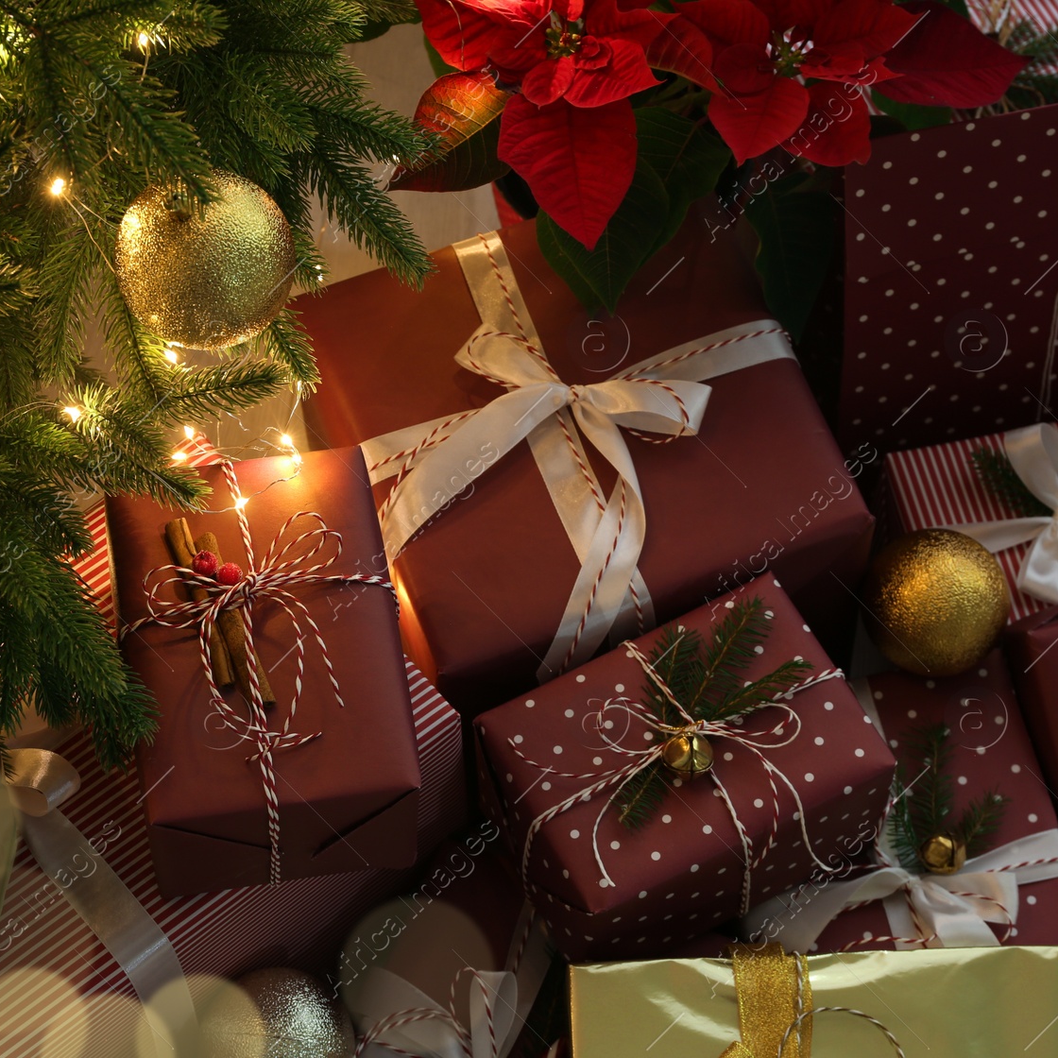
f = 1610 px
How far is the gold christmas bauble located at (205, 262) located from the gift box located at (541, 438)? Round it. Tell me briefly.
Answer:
Just about 25cm.
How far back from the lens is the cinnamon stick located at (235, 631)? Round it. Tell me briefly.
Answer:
Depth: 71cm.
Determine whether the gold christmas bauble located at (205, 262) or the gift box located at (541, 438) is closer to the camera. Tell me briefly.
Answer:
Pretty sure it's the gold christmas bauble.
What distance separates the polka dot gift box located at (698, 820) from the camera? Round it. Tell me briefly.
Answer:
Roughly 73cm from the viewpoint.
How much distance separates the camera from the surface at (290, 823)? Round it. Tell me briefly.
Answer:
Roughly 70cm.
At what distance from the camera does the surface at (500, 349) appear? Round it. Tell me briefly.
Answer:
83cm or so.
